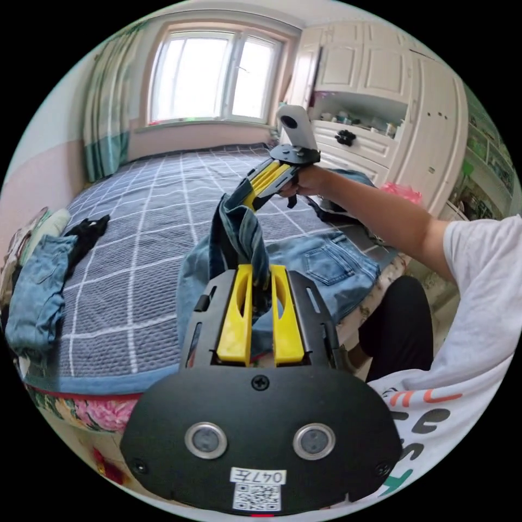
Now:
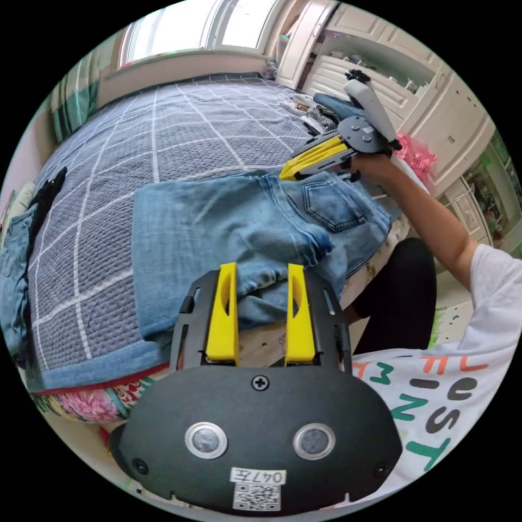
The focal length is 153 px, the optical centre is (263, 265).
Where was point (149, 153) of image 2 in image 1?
[188, 224]
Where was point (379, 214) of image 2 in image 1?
[367, 265]
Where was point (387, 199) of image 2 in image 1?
[379, 249]
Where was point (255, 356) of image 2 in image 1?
hidden
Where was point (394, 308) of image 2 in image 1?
[391, 340]
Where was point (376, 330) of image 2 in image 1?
[379, 362]
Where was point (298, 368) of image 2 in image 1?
on the gripper
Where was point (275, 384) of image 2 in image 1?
on the gripper
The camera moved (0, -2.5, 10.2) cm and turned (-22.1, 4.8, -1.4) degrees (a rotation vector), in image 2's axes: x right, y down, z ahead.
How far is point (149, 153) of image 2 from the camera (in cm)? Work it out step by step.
Match in image 1: (188, 224)
Lens distortion: too large to triangulate
Depth ≈ 24.4 cm
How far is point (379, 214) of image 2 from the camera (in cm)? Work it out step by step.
Match in image 1: (367, 265)
Lens distortion: too large to triangulate
Depth ≈ 29.5 cm
